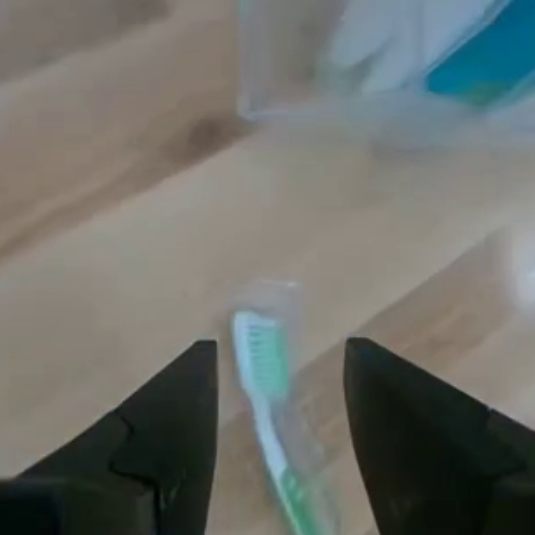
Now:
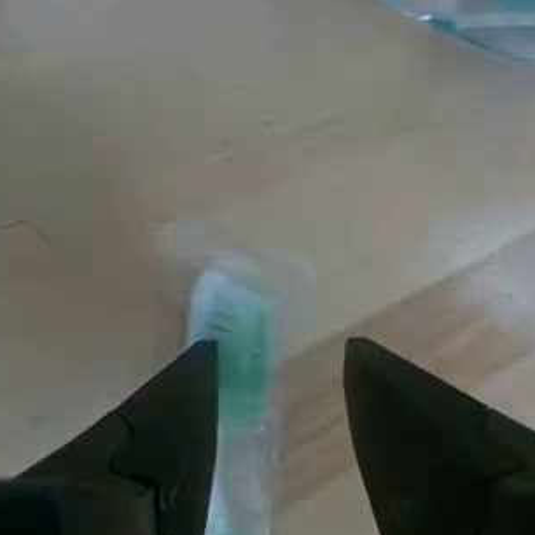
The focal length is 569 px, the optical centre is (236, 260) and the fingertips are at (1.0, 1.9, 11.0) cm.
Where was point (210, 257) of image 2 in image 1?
[240, 301]
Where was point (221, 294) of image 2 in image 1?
[250, 324]
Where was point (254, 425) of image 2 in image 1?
[296, 400]
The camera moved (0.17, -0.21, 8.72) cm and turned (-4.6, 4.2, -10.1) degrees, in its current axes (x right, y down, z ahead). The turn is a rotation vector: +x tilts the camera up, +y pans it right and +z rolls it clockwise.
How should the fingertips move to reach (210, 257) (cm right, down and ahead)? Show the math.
Same point in image 1: (240, 301)
Lens distortion: too large to triangulate
Depth by eye: about 11.4 cm
Right of the camera = (x - centre x) * depth / focal length = (210 - 236) * 11.4 / 569 = -0.5 cm
Down from the camera = (y - centre y) * depth / focal length = (257 - 260) * 11.4 / 569 = -0.1 cm
Offset = (right, down, depth) - fingertips = (-0.5, -0.1, 11.4) - (1.0, 1.9, 11.0) = (-1.5, -2.0, 0.4) cm
Would the fingertips close on that exact spot? maybe
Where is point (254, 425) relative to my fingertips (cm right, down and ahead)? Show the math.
Same point in image 1: (296, 400)
Lens distortion: small
Without the rotation = (296, 400) rotated by (4.6, -4.2, 10.1) degrees = (233, 357)
Shift in y = 357 - 425 = -68 px
Pixels from centre = 357 - 260 = 97 px
Depth = (focal length * move down - pixels from centre * move ahead) / shift = (569 * (-0.21) - 97 * 8.72) / (-68) = (-119.49 - 845.84) / (-68) = -965.33 / (-68) = 14.2 cm
Right of the camera = (x - centre x) * depth / focal length = (254 - 236) * 14.2 / 569 = 0.4 cm
Down from the camera = (y - centre y) * depth / focal length = (425 - 260) * 14.2 / 569 = 4.1 cm
Offset = (right, down, depth) - fingertips = (0.4, 4.1, 14.2) - (1.0, 1.9, 11.0) = (-0.6, 2.2, 3.2) cm
Would the fingertips close on that exact spot? no
